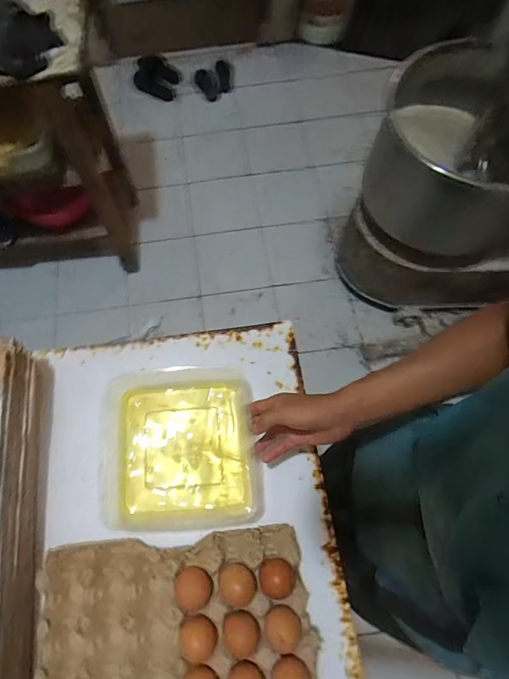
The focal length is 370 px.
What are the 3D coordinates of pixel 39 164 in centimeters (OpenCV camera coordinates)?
(-61.3, -49.4, 100.9)

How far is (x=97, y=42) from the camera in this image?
1.712m

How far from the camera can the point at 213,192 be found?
1626 millimetres

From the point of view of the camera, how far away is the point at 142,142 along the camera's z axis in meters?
1.750

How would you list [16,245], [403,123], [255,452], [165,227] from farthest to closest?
[165,227] → [16,245] → [403,123] → [255,452]

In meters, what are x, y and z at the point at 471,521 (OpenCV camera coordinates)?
(0.176, 0.151, 0.322)

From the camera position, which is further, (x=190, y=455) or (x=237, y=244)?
(x=237, y=244)

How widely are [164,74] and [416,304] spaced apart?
1617mm

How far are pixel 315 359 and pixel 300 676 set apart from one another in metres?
1.095

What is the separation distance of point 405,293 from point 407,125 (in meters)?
0.538

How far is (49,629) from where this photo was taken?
0.405 m

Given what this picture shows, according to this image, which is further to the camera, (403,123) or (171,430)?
(403,123)

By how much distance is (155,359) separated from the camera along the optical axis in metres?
0.582

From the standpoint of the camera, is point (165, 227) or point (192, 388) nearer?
point (192, 388)

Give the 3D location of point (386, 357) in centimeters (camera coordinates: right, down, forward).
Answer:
(48.3, 7.2, 144.2)

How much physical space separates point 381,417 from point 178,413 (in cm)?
28.2

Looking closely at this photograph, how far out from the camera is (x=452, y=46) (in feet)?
3.421

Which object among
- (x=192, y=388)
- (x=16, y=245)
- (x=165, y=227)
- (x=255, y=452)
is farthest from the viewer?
(x=165, y=227)

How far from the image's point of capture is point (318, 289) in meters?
1.501

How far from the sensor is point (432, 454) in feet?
1.312

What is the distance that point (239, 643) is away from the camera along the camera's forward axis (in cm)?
41.9

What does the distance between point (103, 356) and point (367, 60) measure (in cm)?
214.5

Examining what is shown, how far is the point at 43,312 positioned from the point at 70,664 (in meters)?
1.245
